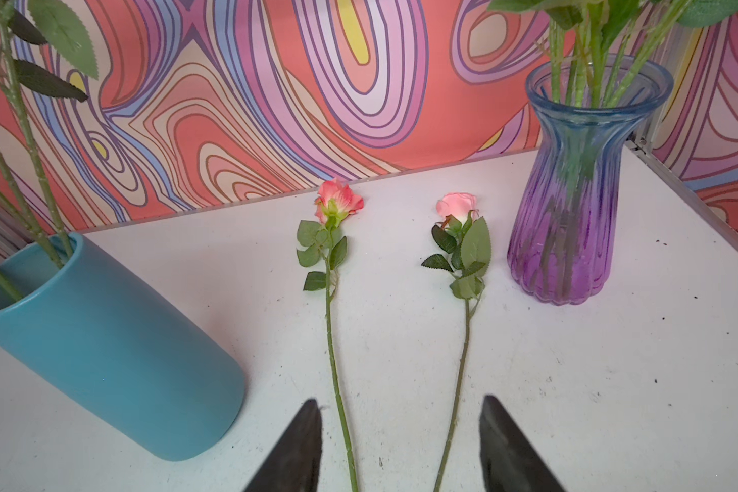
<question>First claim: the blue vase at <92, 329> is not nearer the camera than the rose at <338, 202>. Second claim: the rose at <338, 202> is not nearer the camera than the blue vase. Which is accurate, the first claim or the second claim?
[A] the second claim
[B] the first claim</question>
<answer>[A] the second claim</answer>
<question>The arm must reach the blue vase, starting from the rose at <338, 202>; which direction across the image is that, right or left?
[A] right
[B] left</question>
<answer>[B] left</answer>
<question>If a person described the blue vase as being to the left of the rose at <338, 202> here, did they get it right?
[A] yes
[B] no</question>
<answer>[A] yes</answer>
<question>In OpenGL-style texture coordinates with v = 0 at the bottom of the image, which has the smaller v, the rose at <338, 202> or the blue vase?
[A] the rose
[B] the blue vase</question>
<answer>[B] the blue vase</answer>
